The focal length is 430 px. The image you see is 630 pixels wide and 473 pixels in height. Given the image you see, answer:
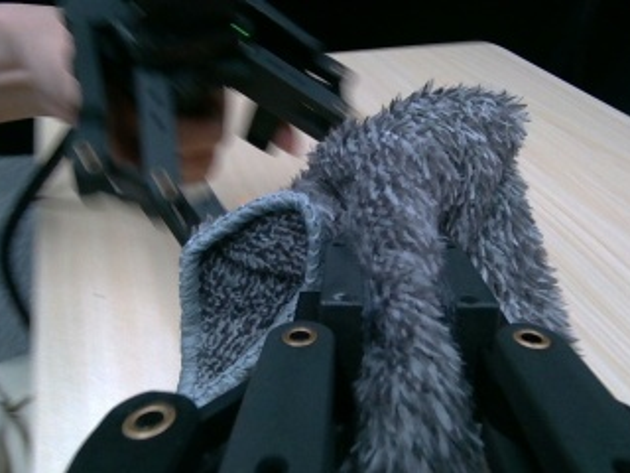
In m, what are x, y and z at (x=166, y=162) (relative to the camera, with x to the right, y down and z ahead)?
(-0.050, -0.025, 0.148)

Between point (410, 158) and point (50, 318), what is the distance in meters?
0.230

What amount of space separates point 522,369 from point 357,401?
28mm

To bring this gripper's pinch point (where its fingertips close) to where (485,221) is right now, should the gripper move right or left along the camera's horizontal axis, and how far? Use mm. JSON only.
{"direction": "right", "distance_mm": 25}

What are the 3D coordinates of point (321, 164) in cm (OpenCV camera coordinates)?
(0.2, -1.8, 10.7)

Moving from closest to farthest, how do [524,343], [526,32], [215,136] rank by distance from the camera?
[524,343], [215,136], [526,32]

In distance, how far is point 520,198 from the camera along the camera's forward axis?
0.105 m

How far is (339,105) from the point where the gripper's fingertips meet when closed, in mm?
98

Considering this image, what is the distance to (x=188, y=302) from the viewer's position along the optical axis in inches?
4.33

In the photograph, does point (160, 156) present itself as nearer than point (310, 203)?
No

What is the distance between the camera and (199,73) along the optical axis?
0.588 ft

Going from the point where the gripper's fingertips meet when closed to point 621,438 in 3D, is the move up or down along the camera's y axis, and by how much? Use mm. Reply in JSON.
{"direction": "down", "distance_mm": 17}

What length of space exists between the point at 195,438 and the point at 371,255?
44 mm

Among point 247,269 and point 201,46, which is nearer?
point 247,269

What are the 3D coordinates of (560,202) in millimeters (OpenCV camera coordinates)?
(207, -29, 345)

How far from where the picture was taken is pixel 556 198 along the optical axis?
34.9 cm

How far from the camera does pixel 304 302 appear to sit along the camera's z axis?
0.284 ft

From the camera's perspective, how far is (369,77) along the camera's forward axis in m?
0.510

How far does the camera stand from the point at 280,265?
0.107 metres

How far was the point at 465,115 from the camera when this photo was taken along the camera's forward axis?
0.099 meters

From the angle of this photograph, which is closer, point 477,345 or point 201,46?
point 477,345

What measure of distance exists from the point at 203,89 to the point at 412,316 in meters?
0.150

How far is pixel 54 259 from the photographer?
27.5 cm

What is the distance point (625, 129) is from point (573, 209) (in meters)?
0.208

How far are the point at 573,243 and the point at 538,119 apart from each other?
21.2 cm

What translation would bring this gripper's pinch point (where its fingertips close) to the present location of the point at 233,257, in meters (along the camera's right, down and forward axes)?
(-0.038, -0.001, 0.000)

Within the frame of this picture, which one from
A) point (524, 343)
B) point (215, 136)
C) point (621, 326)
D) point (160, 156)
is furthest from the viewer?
point (621, 326)
